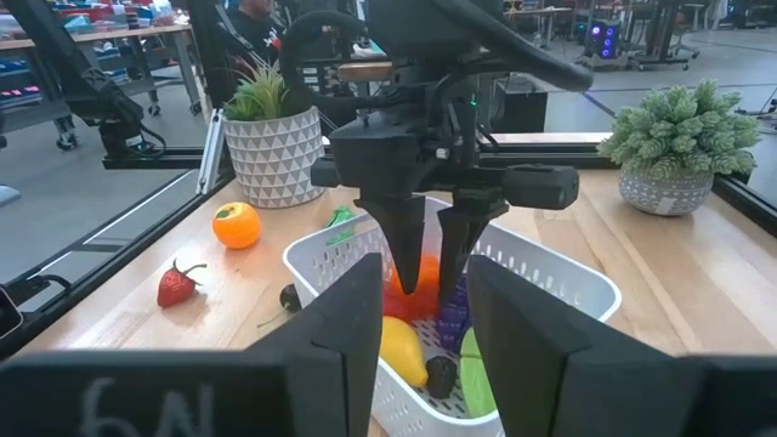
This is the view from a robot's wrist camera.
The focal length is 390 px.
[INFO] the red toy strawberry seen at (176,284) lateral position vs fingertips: 0.213 metres to the left
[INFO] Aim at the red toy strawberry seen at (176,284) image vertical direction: Down
